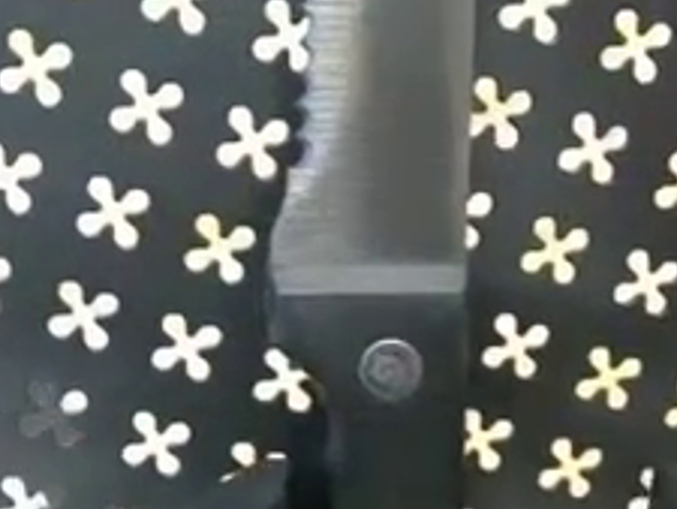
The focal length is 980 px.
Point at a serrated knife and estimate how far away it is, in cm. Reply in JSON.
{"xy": [386, 137], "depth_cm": 9.6}
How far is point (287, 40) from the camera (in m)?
0.096
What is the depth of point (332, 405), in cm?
10.2
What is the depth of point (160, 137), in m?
0.098
